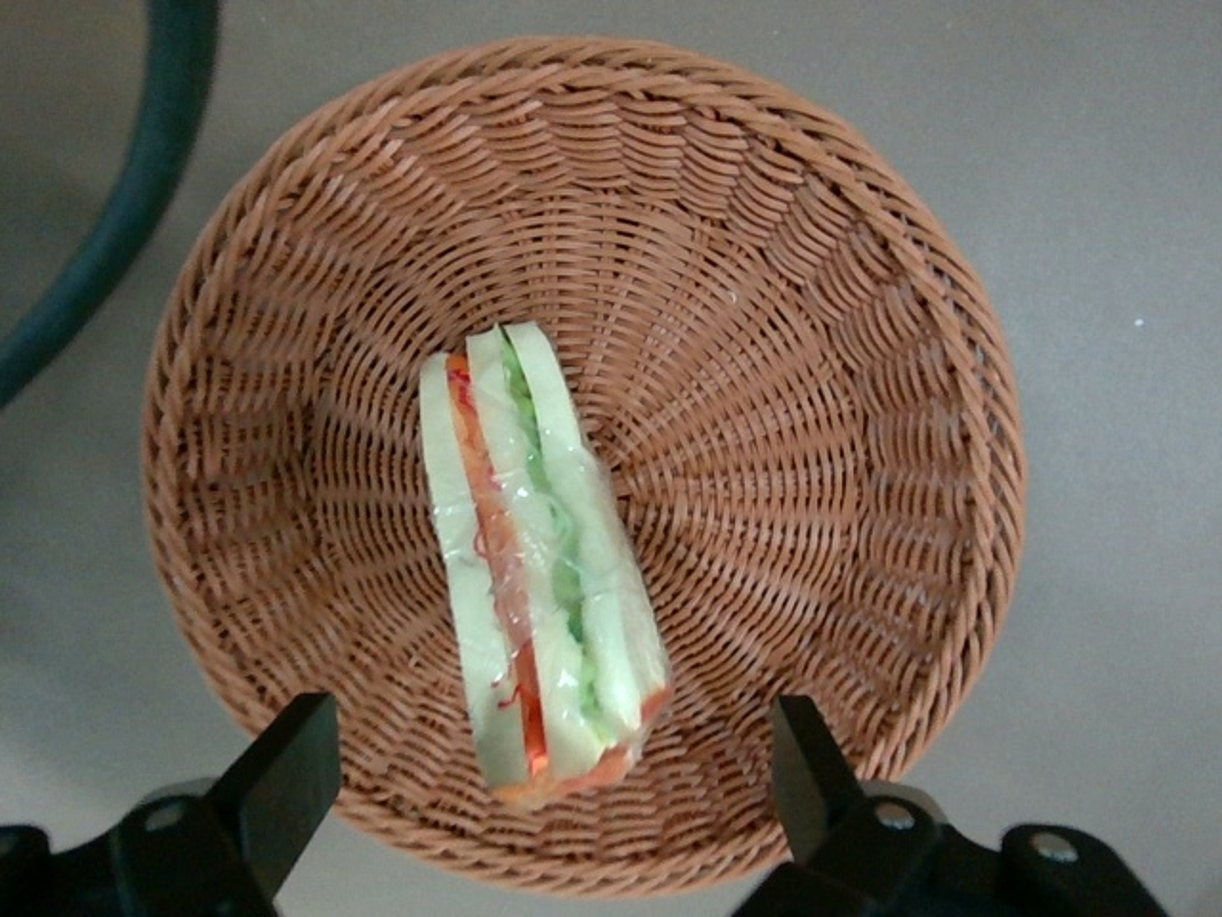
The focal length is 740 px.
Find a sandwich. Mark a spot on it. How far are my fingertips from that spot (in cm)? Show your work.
Where the fingertips would meet: at (561, 705), depth ≈ 16.3 cm
Sandwich: at (539, 564), depth ≈ 20.7 cm
Forward = object depth - fingertip depth = 20.7 - 16.3 = 4.4 cm
Right of the fingertips ≈ -0.9 cm
Down from the fingertips ≈ -2.6 cm
Distance = √(forward² + right² + down²) = √(4.4² + (-0.9)² + (-2.6)²) = 5.2 cm
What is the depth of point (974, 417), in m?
0.223
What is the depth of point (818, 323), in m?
0.265
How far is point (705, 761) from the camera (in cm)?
29.0
